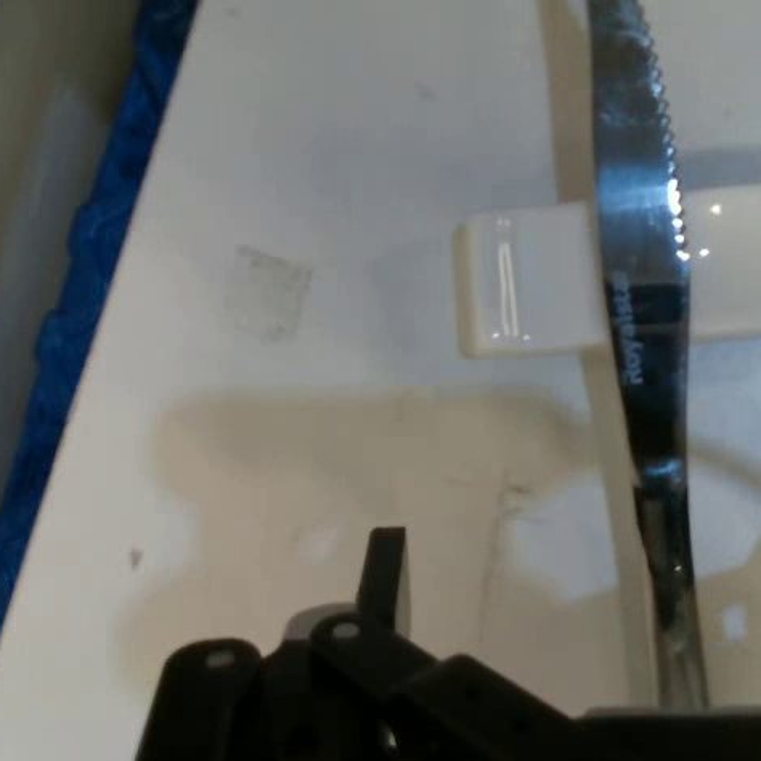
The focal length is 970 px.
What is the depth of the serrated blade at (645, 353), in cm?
20.2
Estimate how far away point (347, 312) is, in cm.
22.9
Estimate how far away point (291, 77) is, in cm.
23.4
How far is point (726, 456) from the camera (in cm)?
21.7
